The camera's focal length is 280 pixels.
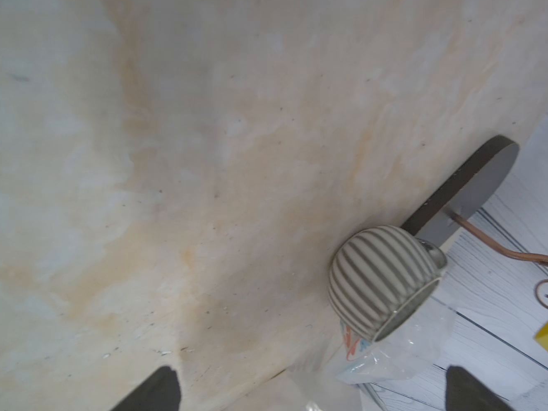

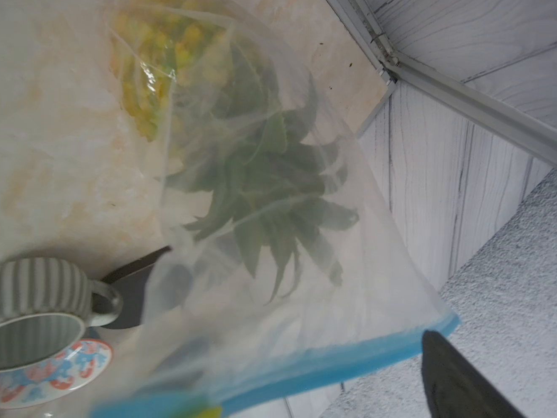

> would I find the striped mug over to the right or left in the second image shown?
left
